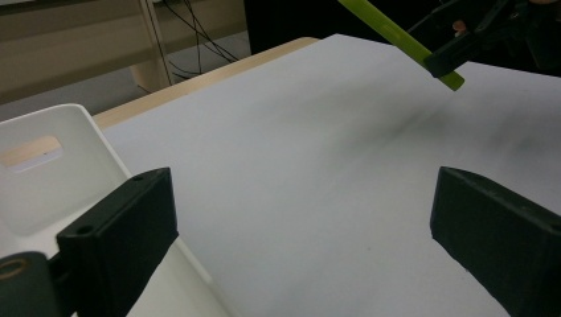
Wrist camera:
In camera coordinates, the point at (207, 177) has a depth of 30.1 cm.
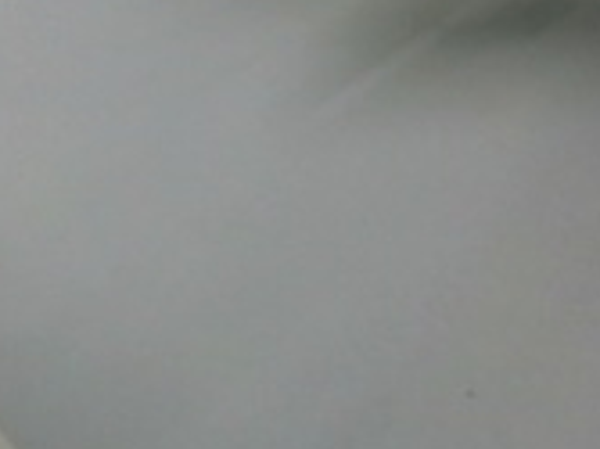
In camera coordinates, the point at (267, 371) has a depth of 24.0 cm.
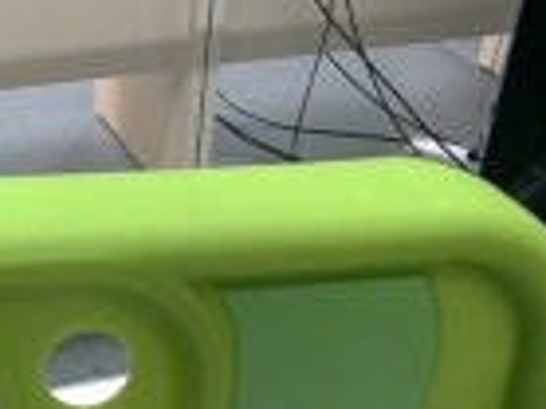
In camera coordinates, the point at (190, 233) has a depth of 7.2 cm.
